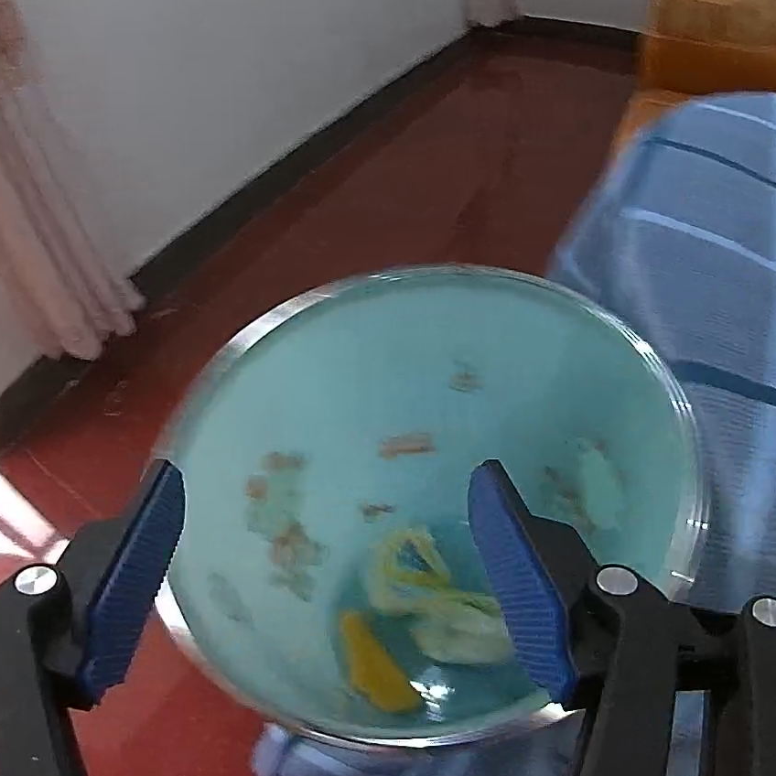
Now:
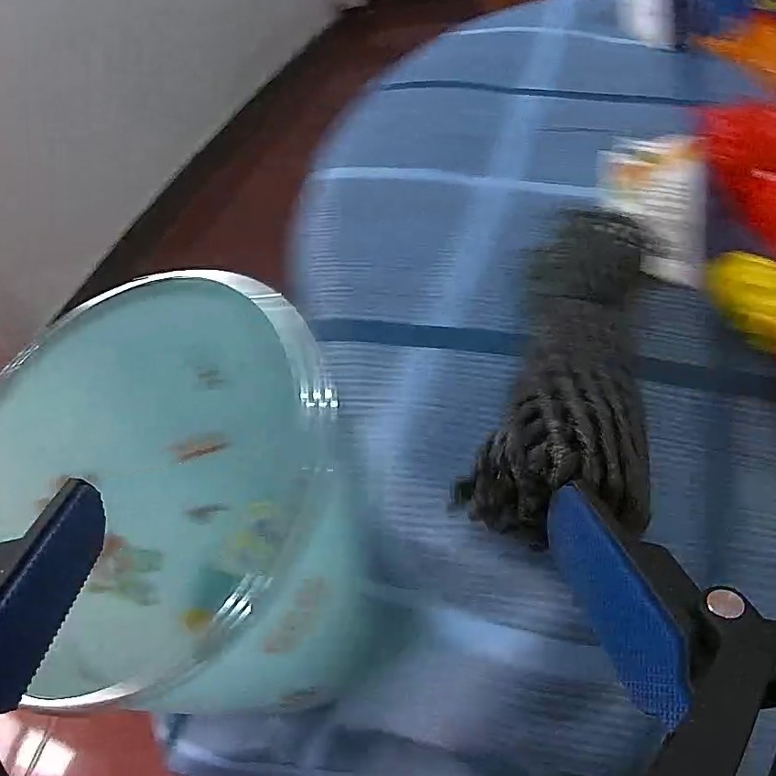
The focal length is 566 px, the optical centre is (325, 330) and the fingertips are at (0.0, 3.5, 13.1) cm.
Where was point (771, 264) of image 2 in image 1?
out of view
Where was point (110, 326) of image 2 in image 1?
[387, 306]
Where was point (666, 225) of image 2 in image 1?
out of view
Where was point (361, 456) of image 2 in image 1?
[737, 494]
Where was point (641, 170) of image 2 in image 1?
out of view
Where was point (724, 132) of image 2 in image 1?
out of view
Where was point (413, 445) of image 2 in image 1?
out of view
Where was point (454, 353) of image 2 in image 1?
out of view
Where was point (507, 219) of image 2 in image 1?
out of view
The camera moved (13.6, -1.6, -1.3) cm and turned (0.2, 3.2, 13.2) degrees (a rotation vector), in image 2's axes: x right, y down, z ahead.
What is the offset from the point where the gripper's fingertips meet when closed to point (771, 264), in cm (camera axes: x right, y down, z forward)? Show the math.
Same point in image 1: out of view, so can't triangulate
Estimated depth: about 14.3 cm
Right of the camera: about 14.8 cm
Down from the camera: about -2.2 cm
From the fingertips = (right, down, depth) - fingertips = (14.8, -2.2, 14.3) - (0.0, 3.5, 13.1) = (14.8, -5.7, 1.2) cm
Would closing now pinch that exact spot? no
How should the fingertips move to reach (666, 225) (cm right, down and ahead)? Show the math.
Same point in image 1: out of view, so can't triangulate
Estimated depth: about 19.7 cm
Right of the camera: about 13.9 cm
Down from the camera: about -4.3 cm
From the fingertips = (right, down, depth) - fingertips = (13.9, -4.3, 19.7) - (0.0, 3.5, 13.1) = (13.9, -7.8, 6.6) cm
Would closing now pinch that exact spot? no
